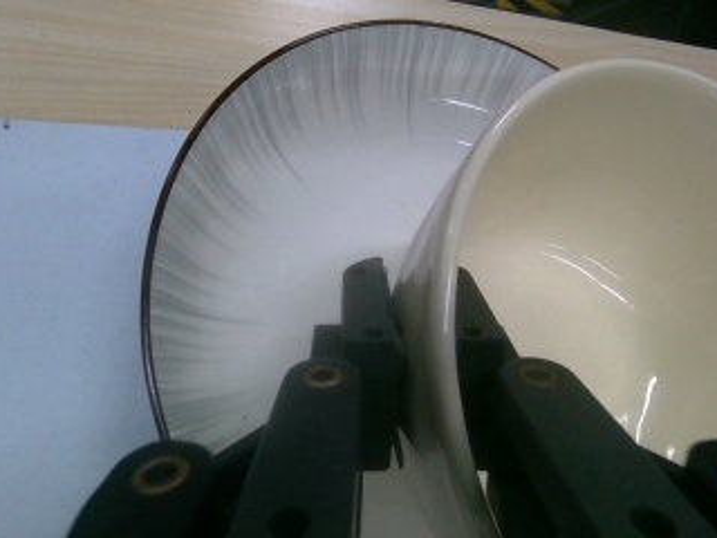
Query: Can you tell how far pixel (25, 290) is from the camera?
Result: 11.6 centimeters
Query: How far off is pixel (570, 180) from whoever took this picture?
Result: 11.9 centimeters
Query: Is pixel (267, 137) more than 6 centimeters from where the picture was taken?
Result: yes
Query: What's the camera depth reading for pixel (592, 158)?
Result: 11.1 centimeters
